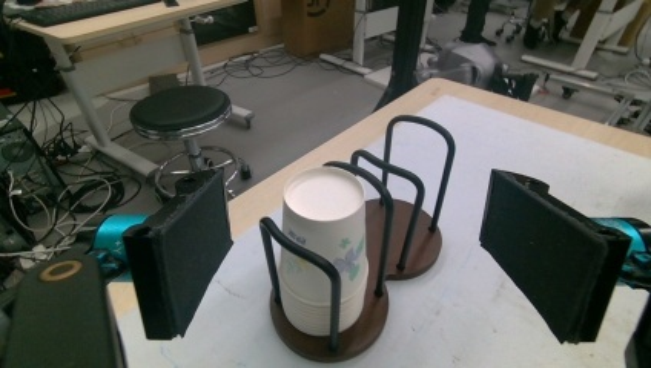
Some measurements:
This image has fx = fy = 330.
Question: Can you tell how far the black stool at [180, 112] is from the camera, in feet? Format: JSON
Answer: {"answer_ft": 3.4}

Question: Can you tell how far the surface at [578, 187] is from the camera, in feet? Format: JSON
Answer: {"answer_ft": 1.4}

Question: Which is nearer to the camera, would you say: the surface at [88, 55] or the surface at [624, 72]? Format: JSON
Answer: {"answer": "surface at [88, 55]"}

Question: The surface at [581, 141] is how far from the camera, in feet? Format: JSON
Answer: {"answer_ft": 1.7}

